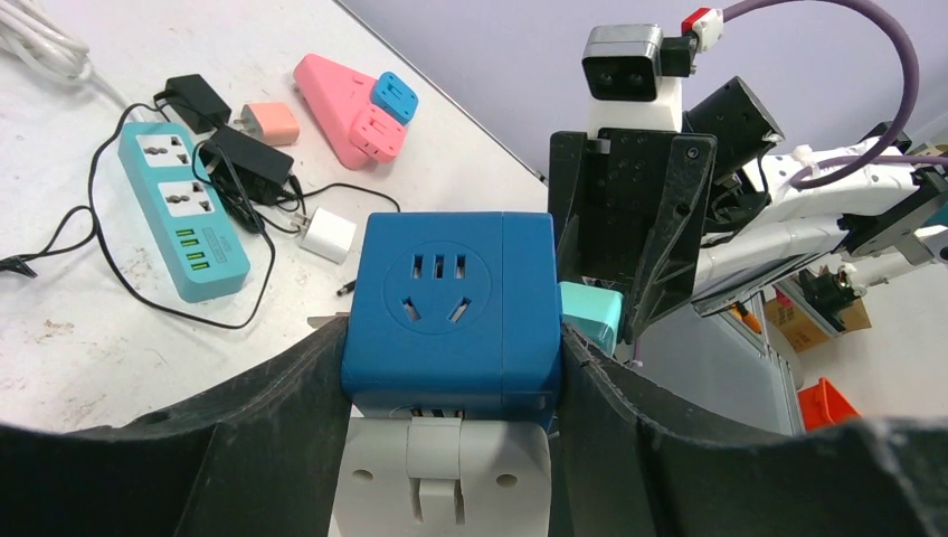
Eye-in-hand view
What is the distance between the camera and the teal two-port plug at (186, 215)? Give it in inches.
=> around 15.0in
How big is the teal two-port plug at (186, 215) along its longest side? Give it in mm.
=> around 164mm
